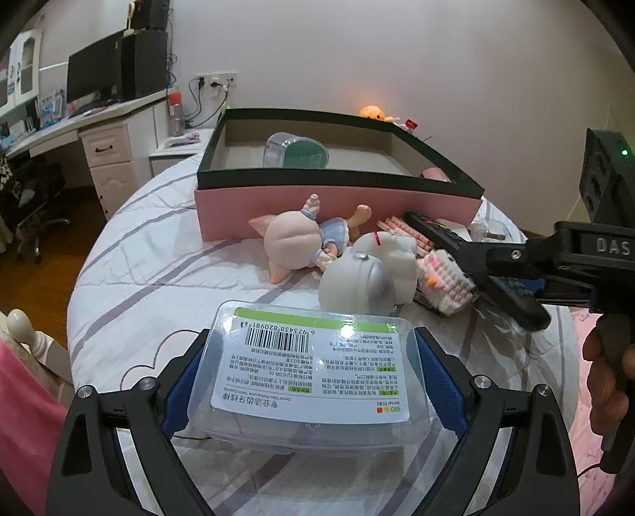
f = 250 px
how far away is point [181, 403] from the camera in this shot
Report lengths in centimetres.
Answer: 6.5 centimetres.
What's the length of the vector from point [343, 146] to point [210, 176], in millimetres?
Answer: 287 millimetres.
